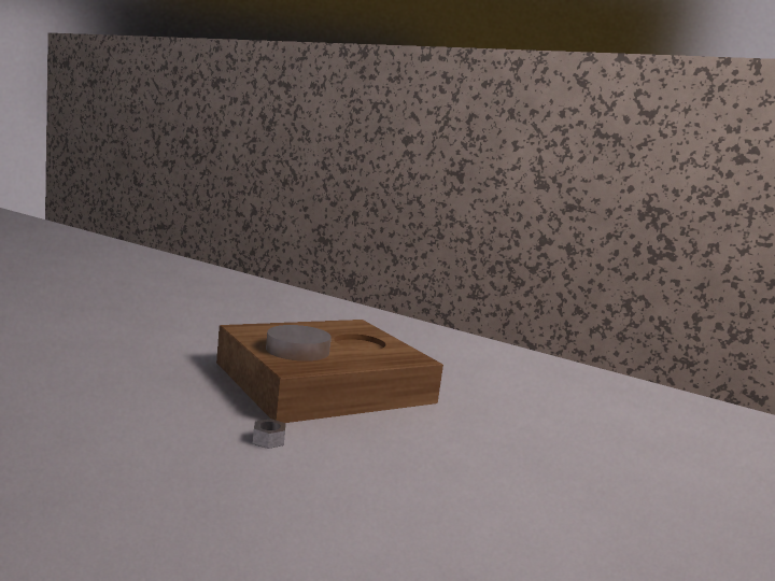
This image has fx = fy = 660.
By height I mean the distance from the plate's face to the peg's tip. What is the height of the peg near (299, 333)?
9 millimetres

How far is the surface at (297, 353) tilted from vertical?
0 degrees

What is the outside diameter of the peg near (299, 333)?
32 millimetres

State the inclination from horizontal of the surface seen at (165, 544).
0 degrees

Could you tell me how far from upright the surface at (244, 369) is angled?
0 degrees

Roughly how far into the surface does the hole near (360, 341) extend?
3 millimetres

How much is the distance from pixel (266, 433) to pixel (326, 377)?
44 millimetres

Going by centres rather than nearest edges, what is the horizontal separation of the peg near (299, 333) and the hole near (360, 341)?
41 millimetres

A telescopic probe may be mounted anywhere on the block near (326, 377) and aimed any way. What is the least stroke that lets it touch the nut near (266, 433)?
10 millimetres

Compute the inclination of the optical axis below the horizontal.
12 degrees

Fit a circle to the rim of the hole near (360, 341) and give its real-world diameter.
28 millimetres

